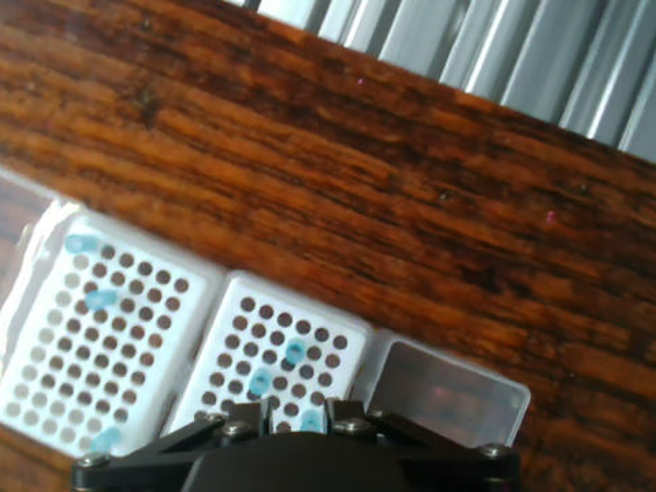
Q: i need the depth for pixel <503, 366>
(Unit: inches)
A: 15.2 inches
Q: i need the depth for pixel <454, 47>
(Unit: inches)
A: 15.1 inches
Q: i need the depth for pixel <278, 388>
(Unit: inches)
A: 12.7 inches
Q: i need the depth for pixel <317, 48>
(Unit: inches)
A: 14.9 inches
